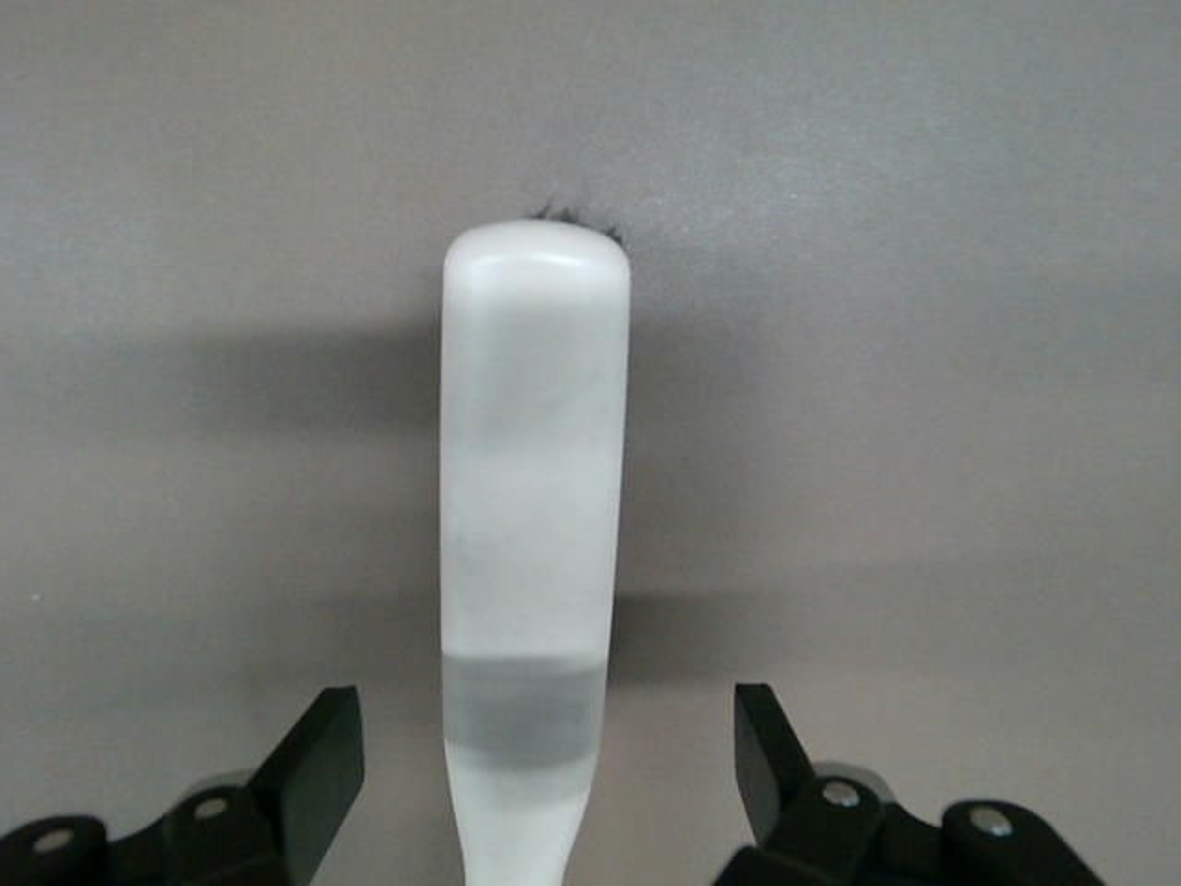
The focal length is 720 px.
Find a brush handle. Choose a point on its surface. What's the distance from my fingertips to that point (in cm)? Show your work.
Where the fingertips would meet: pixel (548, 705), depth ≈ 16.4 cm
Brush handle: pixel (536, 290), depth ≈ 13.8 cm
Forward = object depth − fingertip depth = 13.8 − 16.4 = -2.6 cm
Right of the fingertips ≈ -0.1 cm
Down from the fingertips ≈ -9.0 cm
Straight-line distance = √(forward² + right² + down²) = √((-2.6)² + (-0.1)² + (-9.0)²) = 9.4 cm
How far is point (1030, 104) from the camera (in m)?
0.169
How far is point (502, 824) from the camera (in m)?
0.160
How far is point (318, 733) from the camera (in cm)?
13.1
